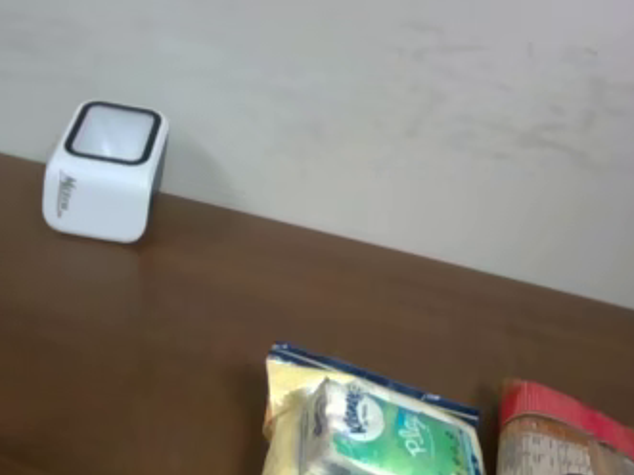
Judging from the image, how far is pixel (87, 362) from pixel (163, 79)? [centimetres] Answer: 32.9cm
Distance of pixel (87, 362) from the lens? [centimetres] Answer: 37.3cm
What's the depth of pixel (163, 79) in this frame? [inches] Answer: 23.8in
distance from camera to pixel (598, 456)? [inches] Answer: 13.5in
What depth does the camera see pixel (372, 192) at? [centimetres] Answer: 62.3cm
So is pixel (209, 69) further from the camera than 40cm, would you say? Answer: yes
